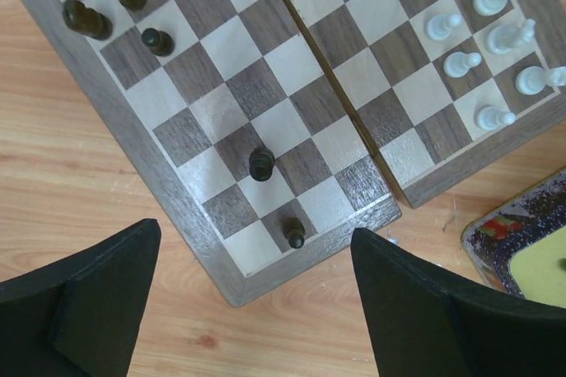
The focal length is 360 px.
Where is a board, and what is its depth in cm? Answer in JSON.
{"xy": [213, 101], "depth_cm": 23.8}
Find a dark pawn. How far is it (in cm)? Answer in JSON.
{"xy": [85, 20], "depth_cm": 20.0}
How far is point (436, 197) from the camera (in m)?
0.248
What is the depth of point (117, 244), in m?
0.113
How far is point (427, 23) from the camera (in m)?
0.224
